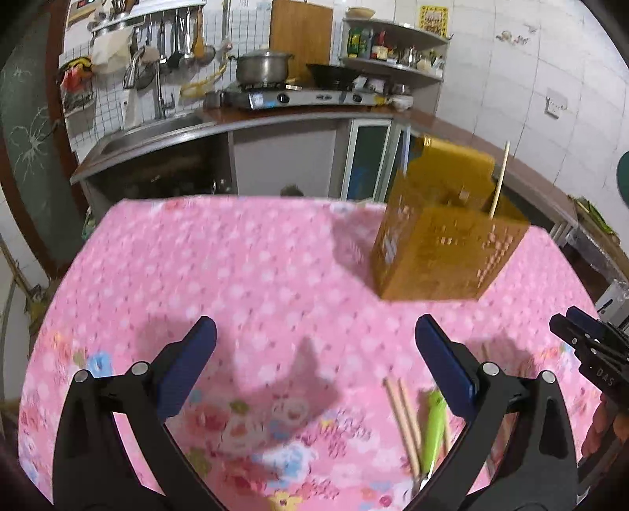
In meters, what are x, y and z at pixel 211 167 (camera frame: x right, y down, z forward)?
(-0.424, -0.342, 0.897)

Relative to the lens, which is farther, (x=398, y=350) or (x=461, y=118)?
(x=461, y=118)

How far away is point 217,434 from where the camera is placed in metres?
0.143

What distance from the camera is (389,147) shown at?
50.47 inches

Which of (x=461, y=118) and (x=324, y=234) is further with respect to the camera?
(x=461, y=118)

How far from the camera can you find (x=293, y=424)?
0.161 m

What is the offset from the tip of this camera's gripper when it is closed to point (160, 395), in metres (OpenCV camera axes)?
(-0.048, 0.010, -0.076)

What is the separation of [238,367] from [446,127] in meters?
1.540

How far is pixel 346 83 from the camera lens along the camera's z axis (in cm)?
107.9

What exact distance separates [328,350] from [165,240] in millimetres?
260

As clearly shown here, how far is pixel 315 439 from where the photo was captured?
0.152 m

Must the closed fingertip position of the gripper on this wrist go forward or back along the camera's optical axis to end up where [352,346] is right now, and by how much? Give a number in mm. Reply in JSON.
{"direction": "forward", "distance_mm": 89}

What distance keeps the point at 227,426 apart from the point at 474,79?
1936 mm

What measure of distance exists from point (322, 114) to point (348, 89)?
366 mm

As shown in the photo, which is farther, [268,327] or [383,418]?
[268,327]

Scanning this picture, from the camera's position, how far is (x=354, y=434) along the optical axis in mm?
157

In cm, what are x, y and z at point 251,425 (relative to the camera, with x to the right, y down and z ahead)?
(-5.1, 14.2, 15.5)

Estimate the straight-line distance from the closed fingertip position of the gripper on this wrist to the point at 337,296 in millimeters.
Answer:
133

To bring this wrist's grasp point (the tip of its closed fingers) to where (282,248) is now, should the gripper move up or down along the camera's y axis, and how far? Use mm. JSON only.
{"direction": "up", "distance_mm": 37}

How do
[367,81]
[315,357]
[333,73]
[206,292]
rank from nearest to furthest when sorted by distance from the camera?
[315,357], [206,292], [333,73], [367,81]

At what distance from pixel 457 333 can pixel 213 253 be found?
312 millimetres

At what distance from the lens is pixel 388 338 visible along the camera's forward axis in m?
0.228

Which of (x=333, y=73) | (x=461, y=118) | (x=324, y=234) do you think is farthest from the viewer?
(x=461, y=118)

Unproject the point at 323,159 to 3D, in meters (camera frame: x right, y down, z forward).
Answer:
(0.049, -0.468, 1.193)

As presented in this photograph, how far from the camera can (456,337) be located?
0.752 feet

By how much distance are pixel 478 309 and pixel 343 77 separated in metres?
1.271

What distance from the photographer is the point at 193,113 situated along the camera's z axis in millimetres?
938
